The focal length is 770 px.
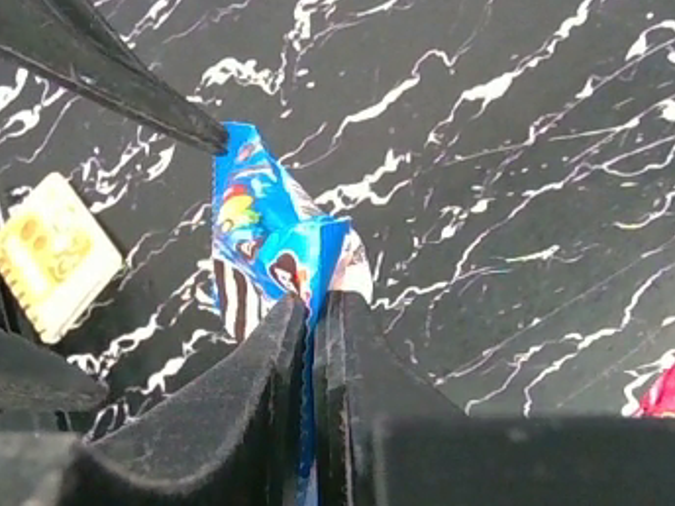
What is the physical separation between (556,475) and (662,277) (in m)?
0.363

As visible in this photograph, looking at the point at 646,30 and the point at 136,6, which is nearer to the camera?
the point at 646,30

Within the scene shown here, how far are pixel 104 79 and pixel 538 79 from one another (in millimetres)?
307

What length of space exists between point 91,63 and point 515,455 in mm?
145

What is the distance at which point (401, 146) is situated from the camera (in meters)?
0.447

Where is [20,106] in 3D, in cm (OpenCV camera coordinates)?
(-25.3, -11.7, 61.7)

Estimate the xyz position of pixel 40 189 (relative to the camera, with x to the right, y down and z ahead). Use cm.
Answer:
(-21.8, -4.7, 56.9)

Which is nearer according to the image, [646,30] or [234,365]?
[234,365]

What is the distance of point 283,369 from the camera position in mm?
108

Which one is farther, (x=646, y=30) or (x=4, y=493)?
(x=646, y=30)

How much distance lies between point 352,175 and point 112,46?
274 millimetres

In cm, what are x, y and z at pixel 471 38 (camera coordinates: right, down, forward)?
(7.8, -12.5, 44.1)

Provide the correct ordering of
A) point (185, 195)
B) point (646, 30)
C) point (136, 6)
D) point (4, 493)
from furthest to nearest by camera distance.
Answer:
point (136, 6) → point (185, 195) → point (646, 30) → point (4, 493)

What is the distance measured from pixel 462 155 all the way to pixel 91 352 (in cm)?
27.9

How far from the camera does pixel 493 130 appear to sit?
0.422m

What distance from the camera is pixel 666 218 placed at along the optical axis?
1.214ft

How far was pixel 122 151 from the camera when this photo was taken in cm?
55.0

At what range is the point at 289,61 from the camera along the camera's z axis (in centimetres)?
50.0

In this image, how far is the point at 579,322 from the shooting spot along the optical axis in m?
0.378

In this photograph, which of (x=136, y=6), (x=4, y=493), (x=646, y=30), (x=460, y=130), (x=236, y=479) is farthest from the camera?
(x=136, y=6)

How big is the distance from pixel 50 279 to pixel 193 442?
500mm

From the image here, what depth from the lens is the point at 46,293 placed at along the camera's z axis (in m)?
0.540

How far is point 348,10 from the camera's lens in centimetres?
48.7
